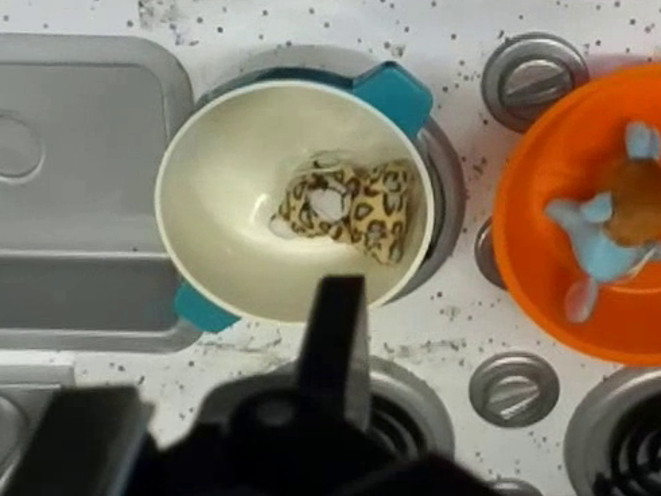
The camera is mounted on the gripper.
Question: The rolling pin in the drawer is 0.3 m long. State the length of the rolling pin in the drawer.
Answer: 0.3 m

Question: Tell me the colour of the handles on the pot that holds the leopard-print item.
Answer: Teal blue

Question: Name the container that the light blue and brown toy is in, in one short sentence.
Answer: The light blue and brown toy is in the orange bowl.

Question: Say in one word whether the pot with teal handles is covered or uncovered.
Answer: Uncovered

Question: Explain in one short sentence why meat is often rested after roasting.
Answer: Resting lets the juices settle back into the meat so fewer run out when it is cut.

Question: How far off is the cream pot @ (230, 177) from point (167, 26), in centimeters? Just the number.
Answer: 8.0

Question: What's the 3D distance point (366, 225) to point (426, 336), in centimeters? Just the number.
Answer: 11.6

Question: depth of the cream pot @ (230, 177)
I need it in centimeters. Just the number.
Answer: 49.8

